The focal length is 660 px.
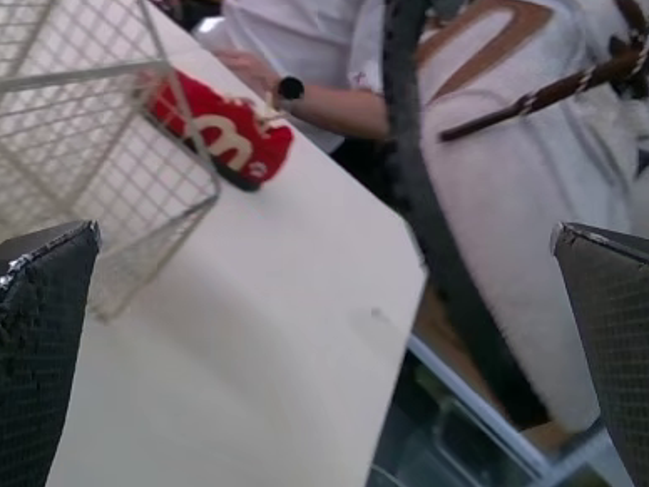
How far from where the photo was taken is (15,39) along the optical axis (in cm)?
35.4

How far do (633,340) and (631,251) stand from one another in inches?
0.44

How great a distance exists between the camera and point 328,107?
39.00 inches

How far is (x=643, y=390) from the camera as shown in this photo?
0.085m

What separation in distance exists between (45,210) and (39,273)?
1.098 ft

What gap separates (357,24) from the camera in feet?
3.312

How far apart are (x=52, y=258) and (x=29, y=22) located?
32.1 cm

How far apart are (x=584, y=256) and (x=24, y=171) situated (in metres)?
0.358

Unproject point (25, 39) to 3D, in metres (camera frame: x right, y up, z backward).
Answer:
(-0.169, 0.115, -0.351)

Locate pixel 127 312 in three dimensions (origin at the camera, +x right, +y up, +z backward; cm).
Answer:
(-12.2, -4.2, -40.3)

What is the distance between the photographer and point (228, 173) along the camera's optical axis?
0.610 metres

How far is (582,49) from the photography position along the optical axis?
163mm

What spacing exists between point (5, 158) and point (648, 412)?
38.3 cm

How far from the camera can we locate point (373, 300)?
637 mm

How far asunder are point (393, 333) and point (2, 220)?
361mm

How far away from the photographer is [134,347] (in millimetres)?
386

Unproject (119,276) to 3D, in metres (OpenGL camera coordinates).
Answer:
(-0.120, -0.019, -0.377)

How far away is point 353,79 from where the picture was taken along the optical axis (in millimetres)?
1011
